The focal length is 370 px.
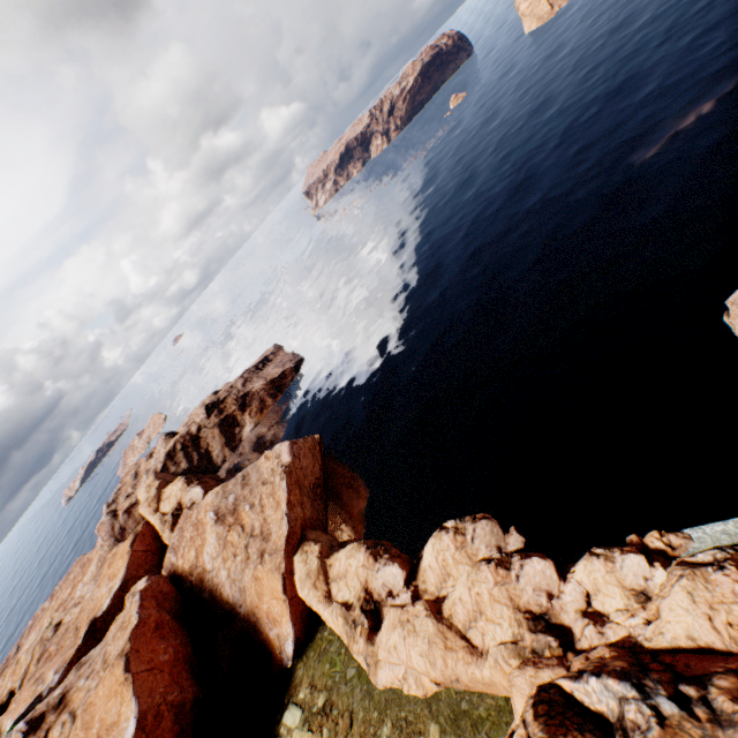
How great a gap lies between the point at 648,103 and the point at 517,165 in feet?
63.9

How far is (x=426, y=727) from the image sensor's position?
22.6 metres

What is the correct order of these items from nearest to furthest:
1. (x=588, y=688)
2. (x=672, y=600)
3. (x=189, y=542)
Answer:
(x=588, y=688)
(x=672, y=600)
(x=189, y=542)

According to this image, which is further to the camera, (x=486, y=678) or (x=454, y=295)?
(x=454, y=295)

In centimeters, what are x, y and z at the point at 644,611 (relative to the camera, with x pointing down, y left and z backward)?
(1247, -1413, -1895)

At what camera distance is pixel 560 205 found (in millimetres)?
49375

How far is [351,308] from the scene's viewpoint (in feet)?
260

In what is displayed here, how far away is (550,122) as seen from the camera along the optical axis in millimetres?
66438

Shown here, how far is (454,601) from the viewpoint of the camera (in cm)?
2556

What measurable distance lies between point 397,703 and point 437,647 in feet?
17.9

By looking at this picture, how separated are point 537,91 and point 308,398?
81672 mm

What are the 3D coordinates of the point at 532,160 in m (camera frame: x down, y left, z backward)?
(-35.34, -27.71, -62.66)

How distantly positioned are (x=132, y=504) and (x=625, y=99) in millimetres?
109521

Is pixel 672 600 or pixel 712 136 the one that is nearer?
pixel 672 600

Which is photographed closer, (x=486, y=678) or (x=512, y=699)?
(x=512, y=699)

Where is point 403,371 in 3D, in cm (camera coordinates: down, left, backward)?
(40, -477, -5175)

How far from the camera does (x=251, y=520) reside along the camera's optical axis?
44.5 metres

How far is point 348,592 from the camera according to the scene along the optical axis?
31297 millimetres

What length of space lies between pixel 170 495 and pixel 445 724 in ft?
191

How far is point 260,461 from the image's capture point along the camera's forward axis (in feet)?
161

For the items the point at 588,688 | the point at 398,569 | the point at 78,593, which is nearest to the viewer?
the point at 588,688

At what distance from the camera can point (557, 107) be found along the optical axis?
68125 mm

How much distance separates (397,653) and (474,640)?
6024 mm
